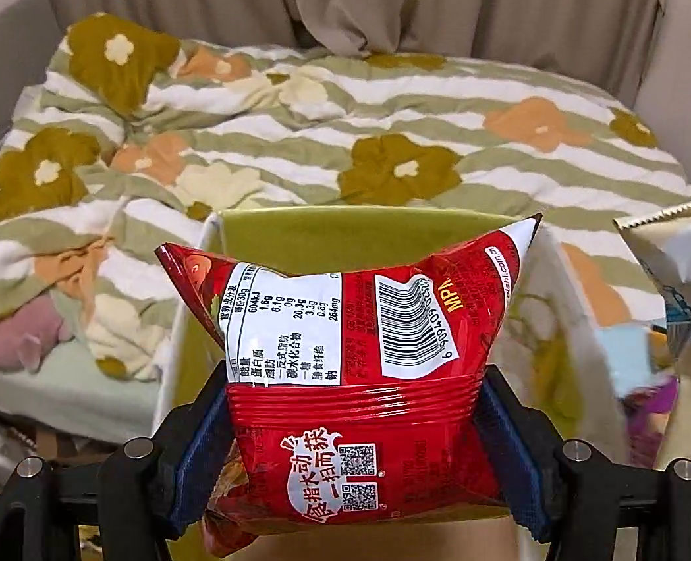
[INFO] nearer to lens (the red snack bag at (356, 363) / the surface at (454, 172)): red snack bag at (356, 363)
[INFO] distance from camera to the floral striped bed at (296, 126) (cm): 80.6
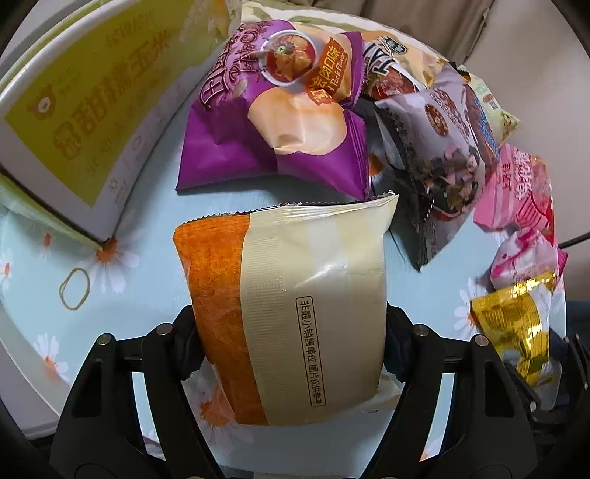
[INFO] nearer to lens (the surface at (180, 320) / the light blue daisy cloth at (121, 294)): surface at (180, 320)
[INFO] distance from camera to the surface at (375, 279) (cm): 7.2
